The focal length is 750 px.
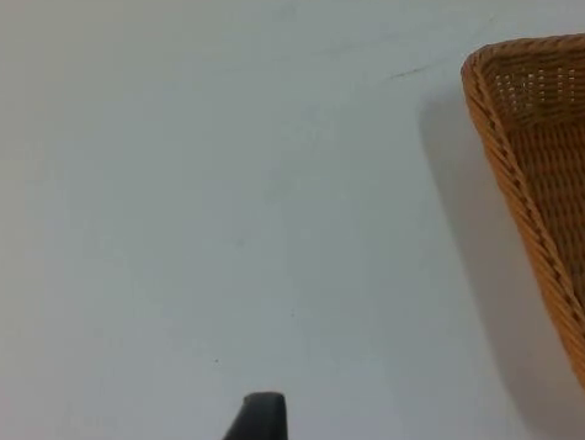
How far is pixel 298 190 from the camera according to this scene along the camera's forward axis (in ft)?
1.82

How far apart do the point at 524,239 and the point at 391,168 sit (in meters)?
0.14

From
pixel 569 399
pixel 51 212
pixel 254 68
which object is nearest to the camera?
pixel 569 399

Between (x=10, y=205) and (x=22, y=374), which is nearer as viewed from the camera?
(x=22, y=374)

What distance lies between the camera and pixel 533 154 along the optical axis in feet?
1.84

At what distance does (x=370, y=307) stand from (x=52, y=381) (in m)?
0.20

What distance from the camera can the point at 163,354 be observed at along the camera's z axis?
0.47 metres

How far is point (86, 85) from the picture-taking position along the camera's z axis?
2.122 ft

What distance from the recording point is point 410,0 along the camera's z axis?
714 millimetres

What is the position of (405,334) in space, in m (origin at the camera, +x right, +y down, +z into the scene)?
(0.070, 0.071, 0.467)

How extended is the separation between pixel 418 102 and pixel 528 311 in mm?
212

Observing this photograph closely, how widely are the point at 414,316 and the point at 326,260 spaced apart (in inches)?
2.82

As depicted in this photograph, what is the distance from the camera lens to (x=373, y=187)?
1.813 feet

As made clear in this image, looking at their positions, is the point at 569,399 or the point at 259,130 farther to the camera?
the point at 259,130

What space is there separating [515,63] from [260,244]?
230 mm

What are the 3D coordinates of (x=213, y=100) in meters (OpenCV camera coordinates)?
(-0.065, -0.099, 0.627)

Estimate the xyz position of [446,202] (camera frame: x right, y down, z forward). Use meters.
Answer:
(0.110, -0.012, 0.539)

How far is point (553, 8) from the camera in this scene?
695mm

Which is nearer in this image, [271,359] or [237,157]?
[271,359]

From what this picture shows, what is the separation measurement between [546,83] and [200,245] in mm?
284

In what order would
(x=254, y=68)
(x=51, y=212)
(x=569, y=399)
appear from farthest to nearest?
1. (x=254, y=68)
2. (x=51, y=212)
3. (x=569, y=399)

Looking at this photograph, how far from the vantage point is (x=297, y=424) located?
0.43 m

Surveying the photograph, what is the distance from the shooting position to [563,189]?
53.6 cm
